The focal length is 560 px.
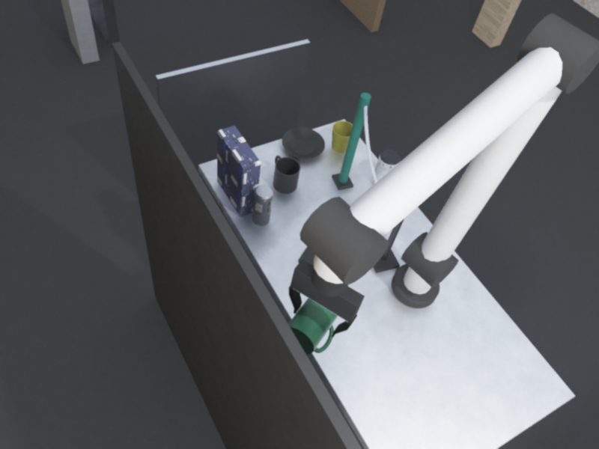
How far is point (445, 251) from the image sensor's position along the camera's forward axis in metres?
1.38

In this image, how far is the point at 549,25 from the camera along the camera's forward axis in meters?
0.99

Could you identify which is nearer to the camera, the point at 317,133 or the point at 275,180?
the point at 275,180

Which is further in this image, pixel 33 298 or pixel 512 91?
pixel 33 298

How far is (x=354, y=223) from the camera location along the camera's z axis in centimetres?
89.4

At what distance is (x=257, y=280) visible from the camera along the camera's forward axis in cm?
96.8

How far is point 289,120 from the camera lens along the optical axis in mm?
2317

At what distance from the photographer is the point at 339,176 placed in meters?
1.78

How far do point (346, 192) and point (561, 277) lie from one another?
1.39m

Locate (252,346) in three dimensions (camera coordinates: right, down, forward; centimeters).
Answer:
(-9.3, 24.4, 110.8)

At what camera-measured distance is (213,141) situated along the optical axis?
2.17 m

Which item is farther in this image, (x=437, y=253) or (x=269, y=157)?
(x=269, y=157)

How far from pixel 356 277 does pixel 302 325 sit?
0.656 ft

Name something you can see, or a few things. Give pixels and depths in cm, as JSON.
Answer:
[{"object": "mug", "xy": [287, 168], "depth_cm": 176.3}, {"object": "box", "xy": [237, 169], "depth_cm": 153.7}, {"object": "can", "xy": [262, 205], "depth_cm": 157.4}]

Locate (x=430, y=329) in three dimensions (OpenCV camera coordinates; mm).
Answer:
(356, 287, 1515)

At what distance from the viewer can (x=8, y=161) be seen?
8.541 feet

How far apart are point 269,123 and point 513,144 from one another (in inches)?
50.70

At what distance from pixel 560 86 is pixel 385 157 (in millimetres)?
743
